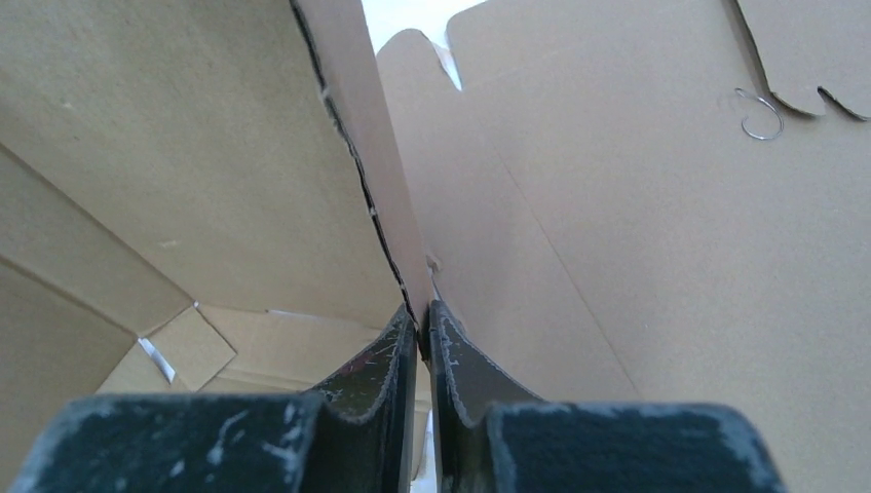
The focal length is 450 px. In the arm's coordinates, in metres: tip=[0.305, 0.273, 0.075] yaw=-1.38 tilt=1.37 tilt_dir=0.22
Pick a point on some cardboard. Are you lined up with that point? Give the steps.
Cardboard: at (422, 324)
Where the gripper would land if lowered vertically: (423, 310)
Error right in the image: about 0.004 m
Error up in the image: about -0.013 m
Image right, in the arm's axes = (cos(yaw), sin(yaw)) = (cos(-1.38), sin(-1.38)) = (0.190, -0.982)
Image up, in the arm's axes = (-sin(yaw), cos(yaw)) = (0.982, 0.190)
Move = error right * image right + error up * image up = 0.004 * (0.190, -0.982) + (-0.013) * (0.982, 0.190) = (-0.012, -0.006) m
Target = tip + move = (0.305, 0.273) + (-0.012, -0.006) = (0.293, 0.267) m
Length of the move = sqrt((-0.012)^2 + (-0.006)^2) = 0.013 m
Lined up (within 0.02 m)? 0.013 < 0.02, so yes
